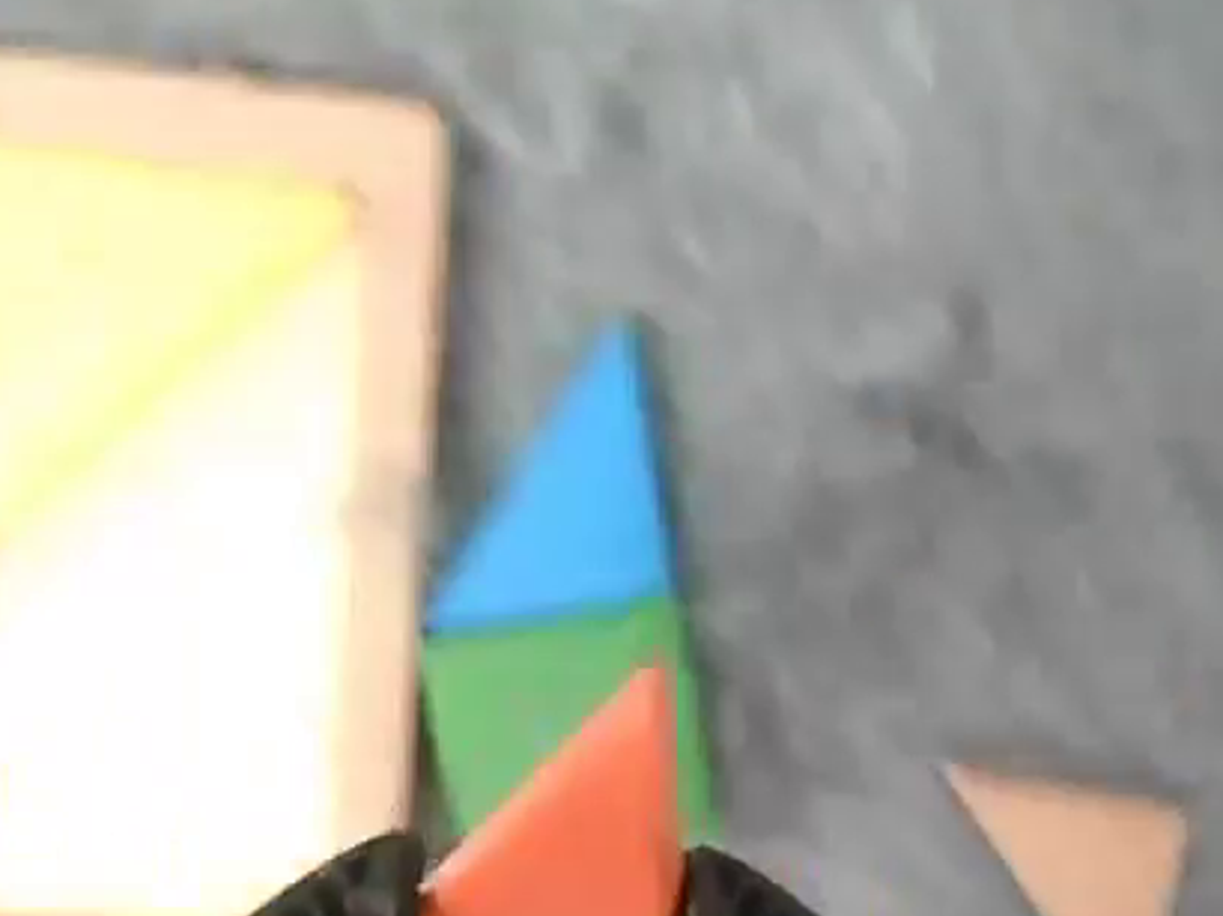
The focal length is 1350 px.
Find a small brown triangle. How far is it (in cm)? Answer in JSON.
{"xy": [1090, 875], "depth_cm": 18.8}
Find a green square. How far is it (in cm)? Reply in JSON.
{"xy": [523, 711], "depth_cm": 17.5}
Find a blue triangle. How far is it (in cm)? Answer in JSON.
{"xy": [565, 505], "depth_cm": 17.0}
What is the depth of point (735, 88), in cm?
16.3
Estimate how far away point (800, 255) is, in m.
0.17
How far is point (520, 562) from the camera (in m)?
0.17
